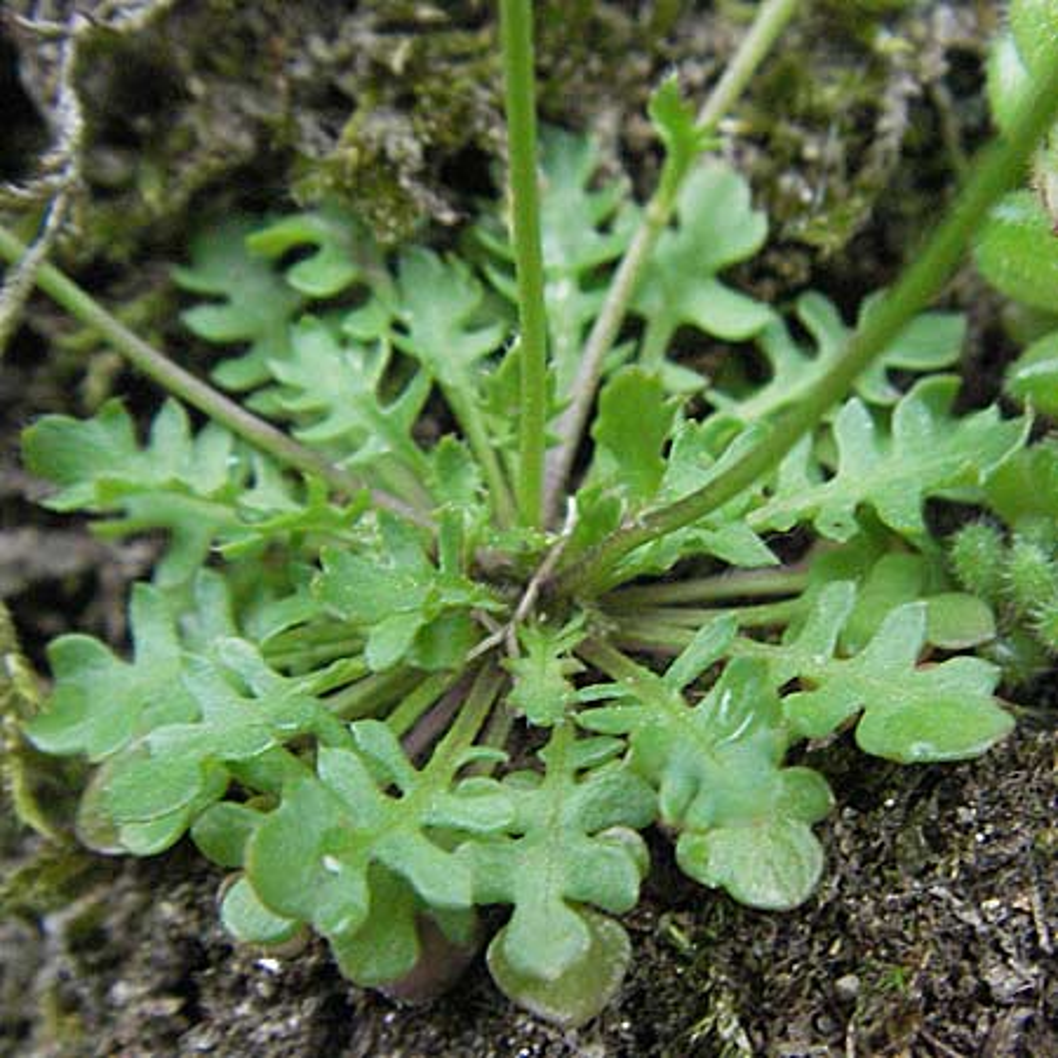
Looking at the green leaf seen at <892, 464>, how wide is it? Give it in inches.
Just about 0.3 inches.
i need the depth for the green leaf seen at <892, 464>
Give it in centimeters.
It's about 11.3 centimeters away.
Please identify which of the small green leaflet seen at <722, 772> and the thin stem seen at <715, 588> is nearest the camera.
Closer: the small green leaflet
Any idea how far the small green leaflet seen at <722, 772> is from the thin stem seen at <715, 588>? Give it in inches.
I'd say 0.9 inches.
